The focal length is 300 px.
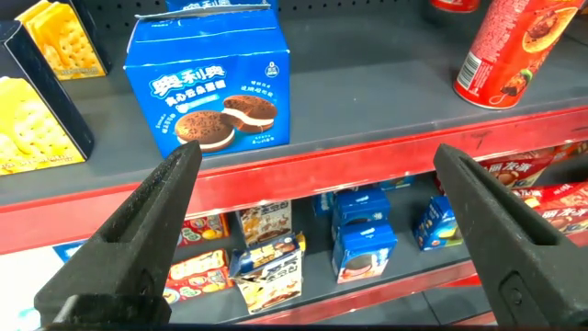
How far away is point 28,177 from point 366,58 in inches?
14.69

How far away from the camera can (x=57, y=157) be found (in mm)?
246

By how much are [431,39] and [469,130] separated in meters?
0.190

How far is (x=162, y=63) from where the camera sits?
19.6 cm

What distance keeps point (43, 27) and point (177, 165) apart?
32.4cm

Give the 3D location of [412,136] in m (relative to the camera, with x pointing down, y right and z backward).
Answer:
(-0.032, 0.116, -0.292)

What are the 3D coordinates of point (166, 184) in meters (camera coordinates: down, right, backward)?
(0.005, -0.040, -0.096)

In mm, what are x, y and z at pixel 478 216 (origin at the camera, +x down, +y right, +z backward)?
(15, 59, -95)

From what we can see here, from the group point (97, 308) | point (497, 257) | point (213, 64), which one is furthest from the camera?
point (213, 64)

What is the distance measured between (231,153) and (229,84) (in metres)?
0.066

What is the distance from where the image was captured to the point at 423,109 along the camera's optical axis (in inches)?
12.33

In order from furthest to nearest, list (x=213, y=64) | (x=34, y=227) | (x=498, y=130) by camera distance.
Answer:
(x=498, y=130) > (x=34, y=227) > (x=213, y=64)

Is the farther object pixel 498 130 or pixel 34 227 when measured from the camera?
pixel 498 130

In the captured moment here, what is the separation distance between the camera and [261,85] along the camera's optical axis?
0.223 metres

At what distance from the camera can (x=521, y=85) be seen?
0.974 ft

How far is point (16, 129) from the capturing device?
0.221 m

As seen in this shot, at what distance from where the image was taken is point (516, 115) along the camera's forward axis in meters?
0.316

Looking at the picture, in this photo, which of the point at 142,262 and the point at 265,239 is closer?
the point at 142,262

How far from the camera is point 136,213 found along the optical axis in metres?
0.087

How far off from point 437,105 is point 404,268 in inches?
16.38

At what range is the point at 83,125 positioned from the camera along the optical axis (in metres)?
0.260

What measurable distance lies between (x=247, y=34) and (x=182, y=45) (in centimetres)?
4.7

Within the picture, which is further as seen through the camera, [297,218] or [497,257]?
[297,218]
